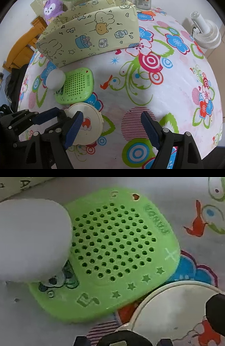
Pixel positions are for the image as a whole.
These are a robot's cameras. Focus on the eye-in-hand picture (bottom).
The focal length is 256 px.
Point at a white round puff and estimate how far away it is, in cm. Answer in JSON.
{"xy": [22, 239], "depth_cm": 12.1}
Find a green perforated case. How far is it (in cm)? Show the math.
Position in the image: (113, 253)
Edge pixels: (29, 289), (165, 219)
Size in pixels = √((165 - 29)² + (289 - 219)²) = 153 px
Actual size ≈ 9.1 cm
Depth = focal length × actual size / size in pixels = 256 × 9.1 / 153 = 15.2 cm
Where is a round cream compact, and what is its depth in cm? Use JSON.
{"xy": [176, 316], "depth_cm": 13.5}
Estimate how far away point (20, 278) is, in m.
0.12
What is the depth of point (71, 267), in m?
0.14
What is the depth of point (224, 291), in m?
0.15
